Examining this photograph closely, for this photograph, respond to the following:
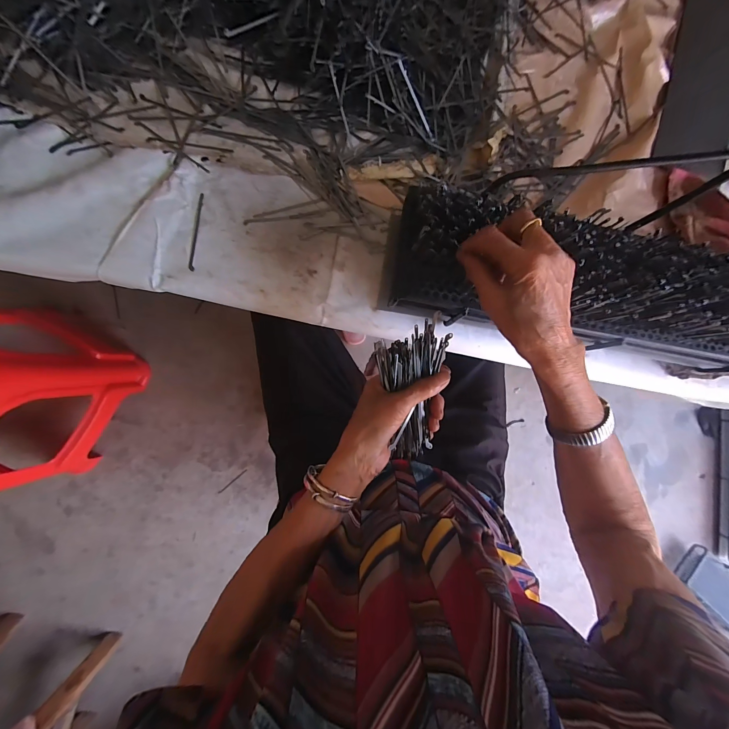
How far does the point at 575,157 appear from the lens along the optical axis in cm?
49.9

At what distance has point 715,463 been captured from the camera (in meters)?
1.200

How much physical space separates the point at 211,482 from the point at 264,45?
1.053 m

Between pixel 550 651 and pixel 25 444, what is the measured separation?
1.285 meters

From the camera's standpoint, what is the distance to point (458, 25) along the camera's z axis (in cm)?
43.9

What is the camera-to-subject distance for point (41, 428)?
902 mm

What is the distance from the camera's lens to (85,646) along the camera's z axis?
93.1 cm

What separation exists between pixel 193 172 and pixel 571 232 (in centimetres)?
48.5

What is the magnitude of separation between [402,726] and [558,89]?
787mm

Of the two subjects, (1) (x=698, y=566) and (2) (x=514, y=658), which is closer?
(2) (x=514, y=658)

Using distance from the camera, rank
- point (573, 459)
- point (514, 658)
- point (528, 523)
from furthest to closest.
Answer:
point (528, 523)
point (573, 459)
point (514, 658)

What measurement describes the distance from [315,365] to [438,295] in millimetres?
232

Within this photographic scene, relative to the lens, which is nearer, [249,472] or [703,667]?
[703,667]

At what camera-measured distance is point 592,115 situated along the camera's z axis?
50.7 centimetres

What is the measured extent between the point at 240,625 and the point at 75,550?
1041 millimetres

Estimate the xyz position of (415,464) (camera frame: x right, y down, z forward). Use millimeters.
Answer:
(73, 143, 441)

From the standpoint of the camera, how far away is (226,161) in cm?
42.4

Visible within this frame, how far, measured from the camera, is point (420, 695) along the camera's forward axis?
178 millimetres

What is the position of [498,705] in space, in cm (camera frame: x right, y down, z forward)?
(7.4, 18.9, 17.0)

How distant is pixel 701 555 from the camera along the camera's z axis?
45.18 inches

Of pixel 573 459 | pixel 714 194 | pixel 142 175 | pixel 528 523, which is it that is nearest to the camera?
pixel 573 459

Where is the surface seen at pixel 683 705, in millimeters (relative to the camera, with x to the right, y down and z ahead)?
(185, 197, 178)

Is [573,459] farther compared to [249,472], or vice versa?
[249,472]
